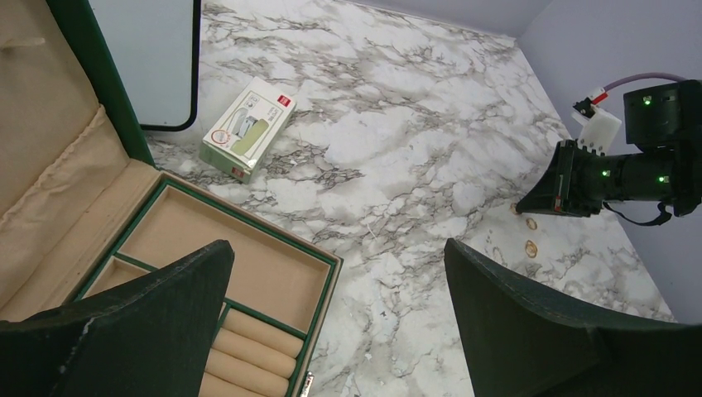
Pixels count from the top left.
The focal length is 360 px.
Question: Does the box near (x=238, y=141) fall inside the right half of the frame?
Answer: no

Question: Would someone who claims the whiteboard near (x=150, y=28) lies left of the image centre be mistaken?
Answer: no

